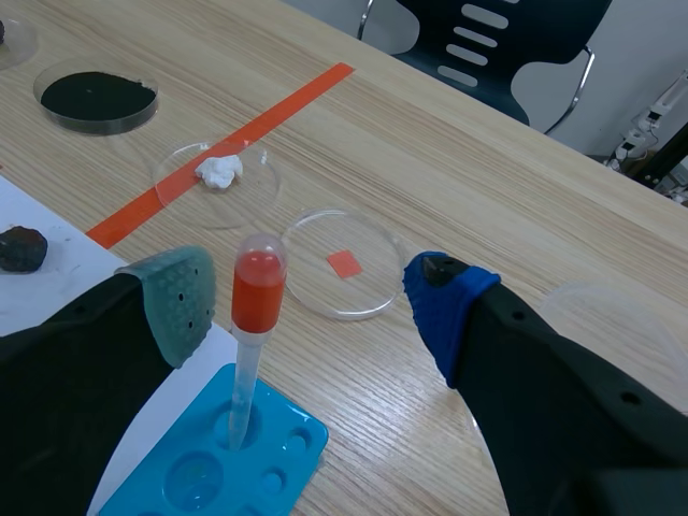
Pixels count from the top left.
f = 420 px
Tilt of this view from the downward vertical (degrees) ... 38
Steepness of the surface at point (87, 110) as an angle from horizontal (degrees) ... 3
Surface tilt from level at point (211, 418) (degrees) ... 6
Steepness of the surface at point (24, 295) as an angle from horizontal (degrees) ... 0
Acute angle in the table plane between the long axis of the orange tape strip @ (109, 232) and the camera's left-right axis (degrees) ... 59
